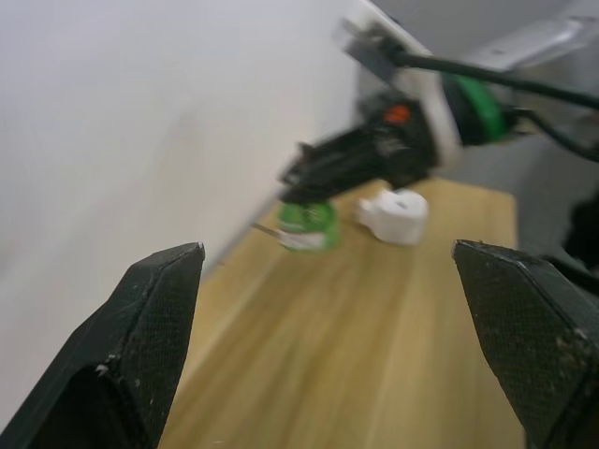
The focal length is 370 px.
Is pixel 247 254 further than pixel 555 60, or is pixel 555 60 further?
pixel 247 254

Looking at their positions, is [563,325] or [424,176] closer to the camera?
[563,325]

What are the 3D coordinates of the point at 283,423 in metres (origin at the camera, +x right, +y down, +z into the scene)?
(-0.013, 0.145, 0.265)

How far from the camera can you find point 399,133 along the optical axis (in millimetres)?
218

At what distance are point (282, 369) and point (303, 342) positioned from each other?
32mm

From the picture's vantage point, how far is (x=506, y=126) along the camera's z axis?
0.704 feet

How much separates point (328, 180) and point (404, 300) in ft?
0.592

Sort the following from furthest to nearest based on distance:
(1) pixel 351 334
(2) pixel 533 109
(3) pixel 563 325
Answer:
(1) pixel 351 334 > (2) pixel 533 109 > (3) pixel 563 325

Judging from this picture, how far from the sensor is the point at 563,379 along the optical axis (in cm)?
6.1

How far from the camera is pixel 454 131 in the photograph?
21.4 cm

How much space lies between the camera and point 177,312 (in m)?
0.079

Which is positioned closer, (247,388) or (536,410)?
(536,410)

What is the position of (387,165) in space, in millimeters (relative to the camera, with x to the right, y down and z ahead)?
(53, -35, 227)

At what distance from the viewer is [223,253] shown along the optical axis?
1.319 ft

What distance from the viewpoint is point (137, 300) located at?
0.067 m

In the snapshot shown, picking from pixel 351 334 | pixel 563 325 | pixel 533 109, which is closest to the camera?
pixel 563 325

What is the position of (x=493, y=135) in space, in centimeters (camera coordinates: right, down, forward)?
(11.3, -5.1, 21.6)

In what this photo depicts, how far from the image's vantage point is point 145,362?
64 millimetres

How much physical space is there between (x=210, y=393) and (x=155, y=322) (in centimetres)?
24.0

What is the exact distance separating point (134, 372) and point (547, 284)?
0.077 metres

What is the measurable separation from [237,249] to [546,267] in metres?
0.356

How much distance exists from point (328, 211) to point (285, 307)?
0.112 meters

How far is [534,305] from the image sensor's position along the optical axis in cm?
6.9
